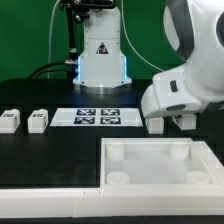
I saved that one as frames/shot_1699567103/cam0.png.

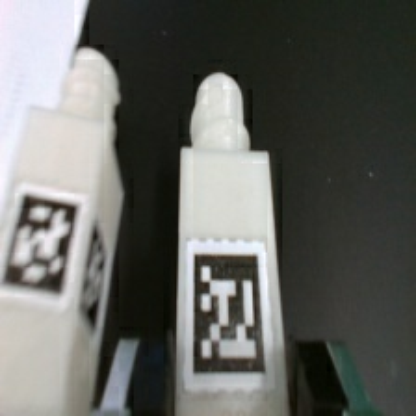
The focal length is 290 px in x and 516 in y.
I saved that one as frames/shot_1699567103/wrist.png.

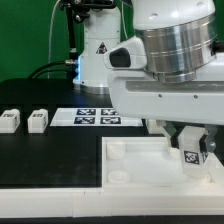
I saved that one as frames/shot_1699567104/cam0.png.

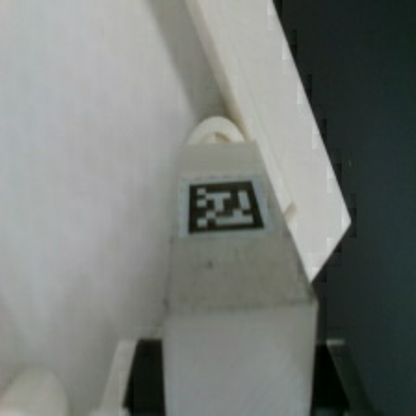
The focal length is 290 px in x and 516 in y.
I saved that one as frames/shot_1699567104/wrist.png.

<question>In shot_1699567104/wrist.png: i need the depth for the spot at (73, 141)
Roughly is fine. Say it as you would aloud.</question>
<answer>One hundred forty-five millimetres</answer>
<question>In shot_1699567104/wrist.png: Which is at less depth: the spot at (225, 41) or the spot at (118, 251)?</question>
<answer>The spot at (225, 41)</answer>
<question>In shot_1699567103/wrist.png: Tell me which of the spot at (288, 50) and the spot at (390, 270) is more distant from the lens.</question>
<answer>The spot at (288, 50)</answer>
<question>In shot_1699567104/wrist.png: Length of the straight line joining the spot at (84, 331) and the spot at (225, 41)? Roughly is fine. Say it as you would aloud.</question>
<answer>One hundred seven millimetres</answer>
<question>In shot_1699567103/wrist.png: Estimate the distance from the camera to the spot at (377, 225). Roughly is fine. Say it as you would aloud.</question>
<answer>One hundred forty-seven millimetres</answer>
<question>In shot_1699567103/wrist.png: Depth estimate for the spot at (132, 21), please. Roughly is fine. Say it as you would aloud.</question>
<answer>One hundred seventy-two millimetres</answer>
